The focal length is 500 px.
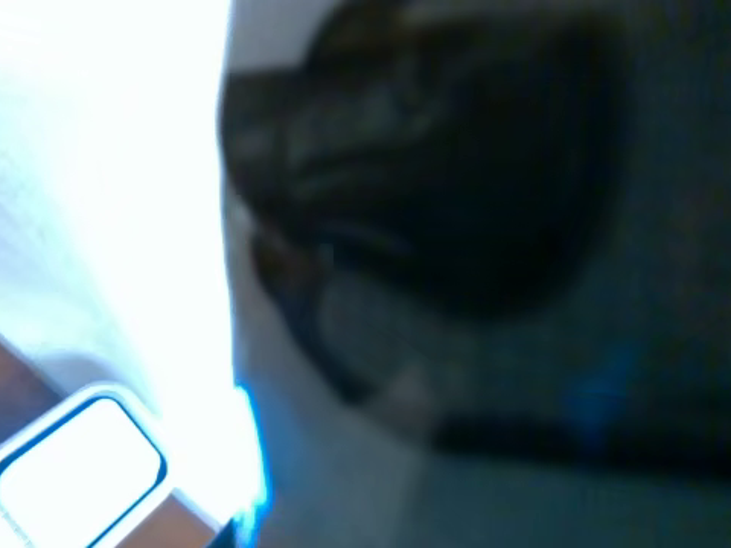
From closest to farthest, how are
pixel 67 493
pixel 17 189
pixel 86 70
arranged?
pixel 86 70
pixel 67 493
pixel 17 189

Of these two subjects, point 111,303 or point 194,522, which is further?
point 194,522

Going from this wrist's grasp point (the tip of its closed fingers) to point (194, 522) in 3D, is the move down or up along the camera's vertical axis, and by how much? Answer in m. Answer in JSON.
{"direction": "down", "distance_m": 0.175}

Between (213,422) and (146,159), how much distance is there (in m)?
0.201

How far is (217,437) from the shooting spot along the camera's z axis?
14.71 inches

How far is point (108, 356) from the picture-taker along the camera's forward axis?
1.175 feet

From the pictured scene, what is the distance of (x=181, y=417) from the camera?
1.218 feet

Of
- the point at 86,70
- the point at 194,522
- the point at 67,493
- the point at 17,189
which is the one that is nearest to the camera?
the point at 86,70

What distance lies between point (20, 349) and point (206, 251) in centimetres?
20.3

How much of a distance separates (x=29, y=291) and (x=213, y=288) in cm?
15.2

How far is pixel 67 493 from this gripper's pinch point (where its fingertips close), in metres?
0.272

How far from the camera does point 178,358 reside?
345 millimetres

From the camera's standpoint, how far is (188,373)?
35.0cm

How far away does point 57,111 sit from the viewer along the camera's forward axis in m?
0.276

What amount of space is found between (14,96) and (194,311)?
0.551ft

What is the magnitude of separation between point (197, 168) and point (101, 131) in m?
0.062

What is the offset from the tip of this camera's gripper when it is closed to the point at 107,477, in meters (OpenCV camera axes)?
(-0.155, 0.094, 0.204)

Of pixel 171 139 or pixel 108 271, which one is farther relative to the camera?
pixel 108 271

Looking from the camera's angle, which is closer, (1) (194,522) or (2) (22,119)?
(2) (22,119)

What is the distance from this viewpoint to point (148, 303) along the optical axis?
0.328m

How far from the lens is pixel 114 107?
268 millimetres

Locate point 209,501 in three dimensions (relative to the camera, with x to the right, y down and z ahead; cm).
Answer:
(-13.3, 19.4, 41.0)

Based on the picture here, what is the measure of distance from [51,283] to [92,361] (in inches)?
2.66

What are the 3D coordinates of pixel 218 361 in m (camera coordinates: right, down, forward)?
(-0.103, 0.061, 0.340)

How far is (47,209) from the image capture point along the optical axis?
309mm

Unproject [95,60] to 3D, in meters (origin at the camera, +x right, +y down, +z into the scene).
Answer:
(-0.148, -0.117, 0.258)
